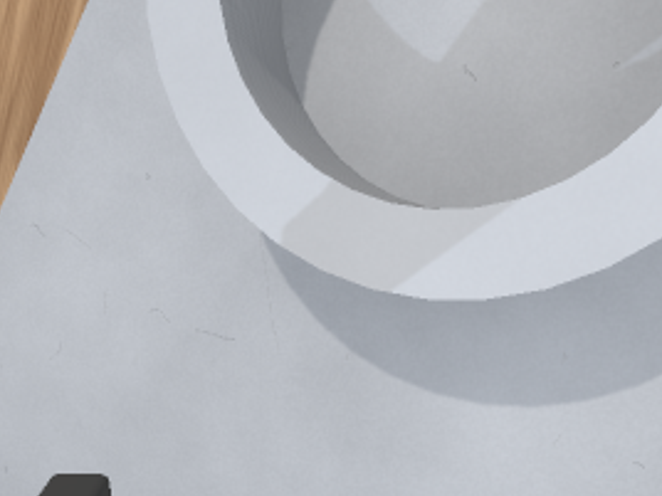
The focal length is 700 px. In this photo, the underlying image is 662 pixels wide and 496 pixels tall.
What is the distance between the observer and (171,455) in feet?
0.50

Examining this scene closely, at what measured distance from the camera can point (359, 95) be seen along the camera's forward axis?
13.6cm

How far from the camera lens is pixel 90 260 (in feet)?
0.52

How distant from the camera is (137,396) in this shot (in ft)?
0.51
